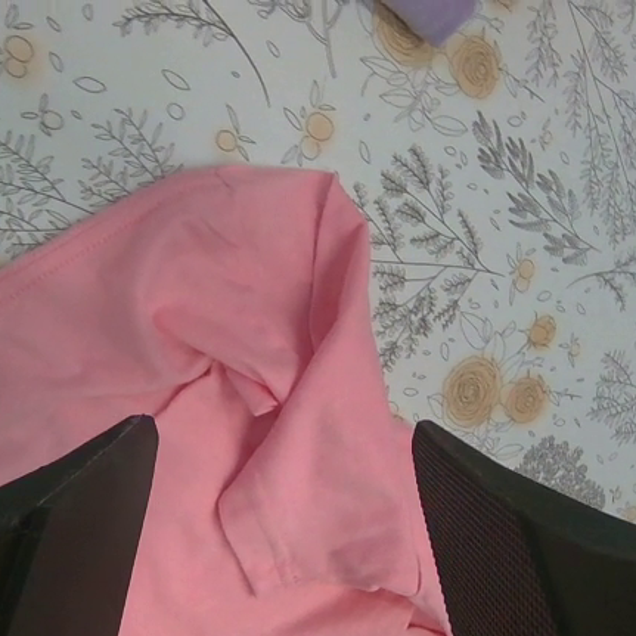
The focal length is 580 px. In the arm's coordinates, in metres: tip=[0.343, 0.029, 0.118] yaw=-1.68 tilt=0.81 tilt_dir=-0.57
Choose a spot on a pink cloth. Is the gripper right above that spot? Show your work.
Pink cloth: at (202, 306)
Going straight down, the gripper lands at: (189, 370)
Gap right in the picture: about 0.007 m
Gap up in the picture: about 0.025 m
Picture right, in the arm's axes = (cos(yaw), sin(yaw)) = (cos(-1.68), sin(-1.68)) = (-0.109, -0.994)
Picture up, in the arm's axes = (-sin(yaw), cos(yaw)) = (0.994, -0.109)
Move = gap right * picture right + gap up * picture up = 0.007 * (-0.109, -0.994) + 0.025 * (0.994, -0.109) = (0.024, -0.010) m
New position = tip + move = (0.343, 0.029) + (0.024, -0.010) = (0.367, 0.019) m
Length of the move = sqrt(0.024^2 + (-0.010)^2) = 0.026 m
Lined up (within 0.02 m)? 0.026 >= 0.02, so no
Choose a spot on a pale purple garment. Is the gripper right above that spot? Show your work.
Pale purple garment: at (430, 22)
Going straight down, the gripper lands at: (189, 370)
Gap right in the picture: about 0.105 m
Gap up in the picture: about 0.141 m
Picture right, in the arm's axes = (cos(yaw), sin(yaw)) = (cos(-1.68), sin(-1.68)) = (-0.109, -0.994)
Picture up, in the arm's axes = (-sin(yaw), cos(yaw)) = (0.994, -0.109)
Move = gap right * picture right + gap up * picture up = 0.105 * (-0.109, -0.994) + 0.141 * (0.994, -0.109) = (0.129, -0.120) m
New position = tip + move = (0.343, 0.029) + (0.129, -0.120) = (0.472, -0.091) m
Length of the move = sqrt(0.129^2 + (-0.120)^2) = 0.176 m
Lined up (within 0.02 m)? 0.176 >= 0.02, so no
